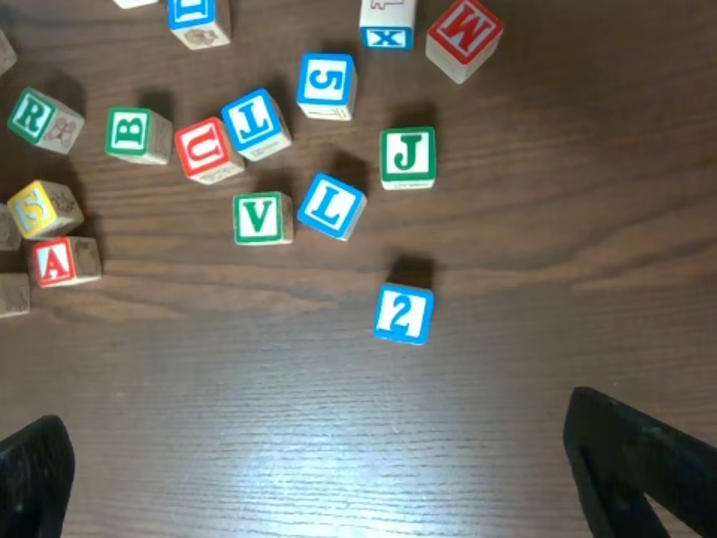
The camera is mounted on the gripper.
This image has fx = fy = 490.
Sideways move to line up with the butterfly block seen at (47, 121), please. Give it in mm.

172 mm to the left.

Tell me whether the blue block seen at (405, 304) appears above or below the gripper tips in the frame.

Above.

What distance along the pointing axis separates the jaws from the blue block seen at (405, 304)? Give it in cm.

About 16.7 cm.

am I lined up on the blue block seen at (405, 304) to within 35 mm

No.

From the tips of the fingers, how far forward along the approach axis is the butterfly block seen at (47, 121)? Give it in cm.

About 25.8 cm.

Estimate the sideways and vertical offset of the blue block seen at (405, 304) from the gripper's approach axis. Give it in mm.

56 mm to the right, then 61 mm down.

